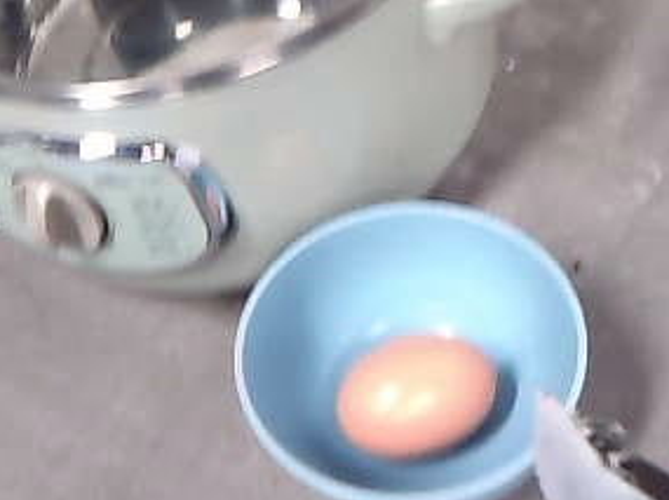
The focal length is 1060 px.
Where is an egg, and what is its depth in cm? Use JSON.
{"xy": [416, 395], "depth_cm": 37.1}
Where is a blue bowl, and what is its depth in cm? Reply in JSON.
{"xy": [390, 271], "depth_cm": 41.1}
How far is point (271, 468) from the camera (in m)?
0.408
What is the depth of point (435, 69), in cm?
39.2
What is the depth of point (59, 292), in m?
0.484
